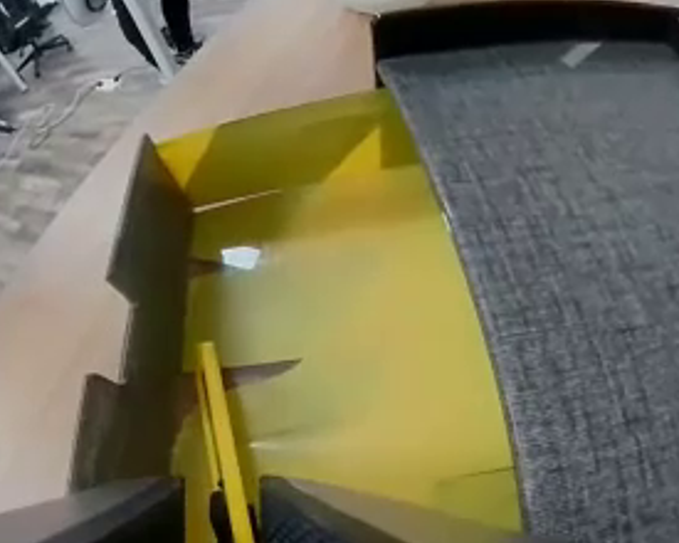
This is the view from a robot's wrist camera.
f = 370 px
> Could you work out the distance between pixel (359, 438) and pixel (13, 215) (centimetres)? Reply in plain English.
Measured in 3D, the distance from pixel (359, 438) to pixel (13, 215) is 203.3 centimetres.
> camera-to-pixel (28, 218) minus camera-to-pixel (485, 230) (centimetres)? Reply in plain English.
Subtracting the depth of pixel (485, 230) from that of pixel (28, 218) gives 124.3 centimetres.
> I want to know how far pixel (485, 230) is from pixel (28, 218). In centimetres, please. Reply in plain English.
Pixel (485, 230) and pixel (28, 218) sit about 193.8 centimetres from each other.
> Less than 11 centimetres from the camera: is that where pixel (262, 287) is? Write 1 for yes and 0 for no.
0
